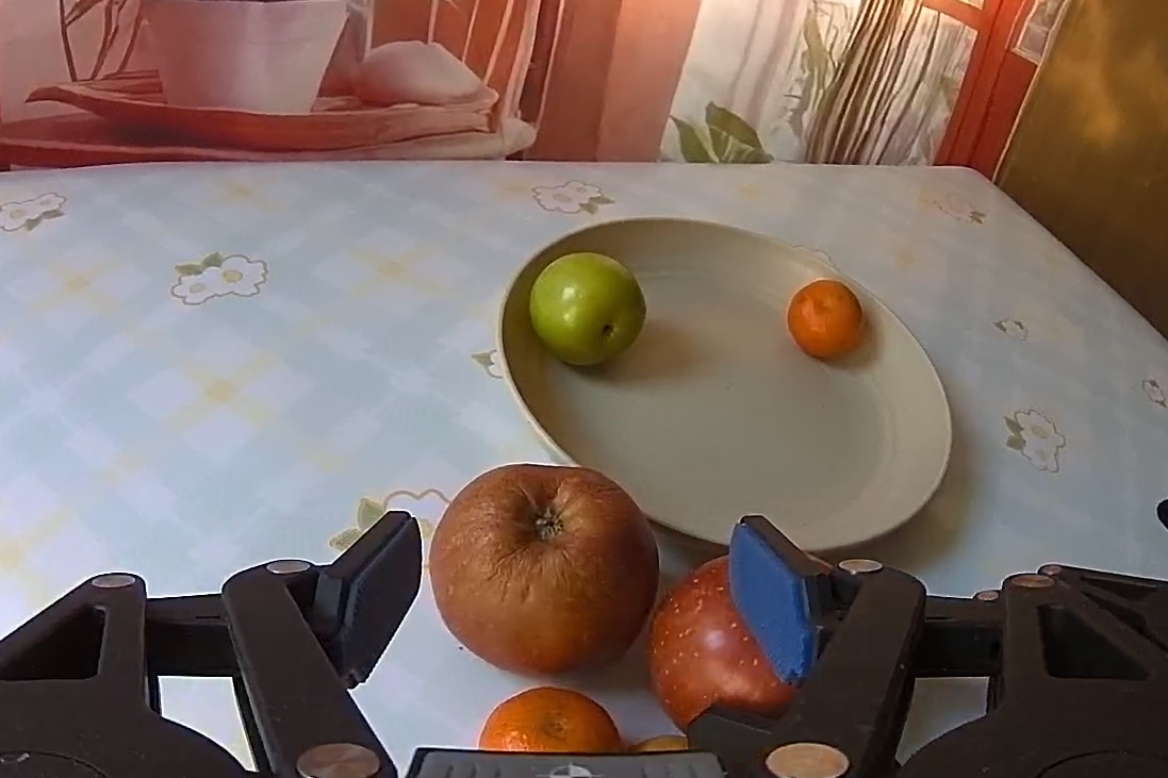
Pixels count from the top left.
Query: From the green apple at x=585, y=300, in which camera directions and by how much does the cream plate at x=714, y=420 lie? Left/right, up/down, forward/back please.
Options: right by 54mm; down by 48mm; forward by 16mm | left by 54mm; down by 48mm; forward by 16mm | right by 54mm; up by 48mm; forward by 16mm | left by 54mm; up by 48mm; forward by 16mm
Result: right by 54mm; down by 48mm; forward by 16mm
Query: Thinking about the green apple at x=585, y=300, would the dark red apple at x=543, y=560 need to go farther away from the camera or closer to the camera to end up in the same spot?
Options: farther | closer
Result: farther
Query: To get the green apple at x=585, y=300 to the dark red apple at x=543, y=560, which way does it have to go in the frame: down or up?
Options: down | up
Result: down
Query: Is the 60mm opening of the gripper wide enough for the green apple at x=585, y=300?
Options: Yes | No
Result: Yes
